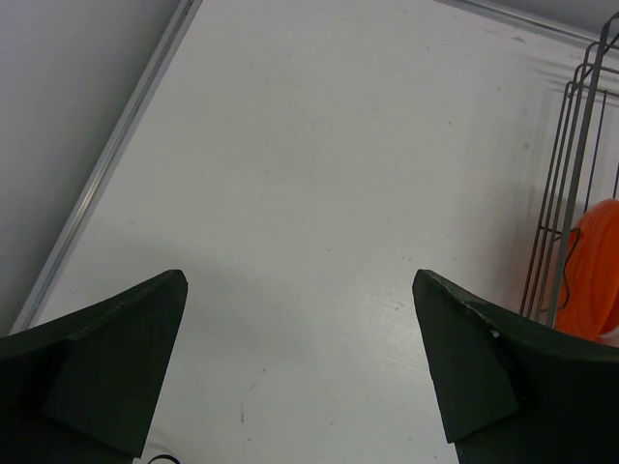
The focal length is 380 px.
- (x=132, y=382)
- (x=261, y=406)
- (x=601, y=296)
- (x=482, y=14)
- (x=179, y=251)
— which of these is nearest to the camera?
(x=132, y=382)

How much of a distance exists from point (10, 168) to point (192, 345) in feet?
0.989

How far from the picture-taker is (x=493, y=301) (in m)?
0.431

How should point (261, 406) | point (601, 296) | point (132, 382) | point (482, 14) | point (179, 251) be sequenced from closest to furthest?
1. point (132, 382)
2. point (601, 296)
3. point (261, 406)
4. point (179, 251)
5. point (482, 14)

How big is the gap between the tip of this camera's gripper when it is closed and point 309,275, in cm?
28.7

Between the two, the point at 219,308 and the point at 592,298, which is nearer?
the point at 592,298

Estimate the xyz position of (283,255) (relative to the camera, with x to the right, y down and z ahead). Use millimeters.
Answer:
(-33, 22, 442)

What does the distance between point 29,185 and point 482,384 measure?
0.554 metres

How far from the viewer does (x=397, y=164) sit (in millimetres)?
464

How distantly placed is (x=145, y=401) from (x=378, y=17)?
0.542 meters

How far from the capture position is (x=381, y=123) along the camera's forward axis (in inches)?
18.70

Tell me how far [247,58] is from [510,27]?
355 mm

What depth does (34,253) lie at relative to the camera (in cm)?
48.4

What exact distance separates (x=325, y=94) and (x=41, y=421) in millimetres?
472

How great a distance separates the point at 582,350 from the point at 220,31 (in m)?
0.556

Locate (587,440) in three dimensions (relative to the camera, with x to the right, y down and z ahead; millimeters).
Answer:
(44, 33, 60)

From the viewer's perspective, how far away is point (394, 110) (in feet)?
1.569

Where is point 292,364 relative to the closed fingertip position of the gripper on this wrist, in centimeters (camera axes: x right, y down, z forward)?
(-1.6, 12.6, 27.1)

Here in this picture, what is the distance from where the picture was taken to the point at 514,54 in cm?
49.4

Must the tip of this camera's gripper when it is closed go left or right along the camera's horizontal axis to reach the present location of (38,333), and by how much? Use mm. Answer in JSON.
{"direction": "left", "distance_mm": 56}

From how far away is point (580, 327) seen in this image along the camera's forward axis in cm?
32.6

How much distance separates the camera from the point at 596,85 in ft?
1.527

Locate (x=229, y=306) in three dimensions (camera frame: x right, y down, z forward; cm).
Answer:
(-9.4, 8.0, 43.3)

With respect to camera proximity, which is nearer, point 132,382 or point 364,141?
point 132,382

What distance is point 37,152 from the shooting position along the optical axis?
462mm

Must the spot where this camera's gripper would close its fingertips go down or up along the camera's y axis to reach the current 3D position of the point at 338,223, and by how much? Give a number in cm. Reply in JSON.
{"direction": "up", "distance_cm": 3.2}

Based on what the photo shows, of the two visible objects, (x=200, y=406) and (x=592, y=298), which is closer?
(x=592, y=298)
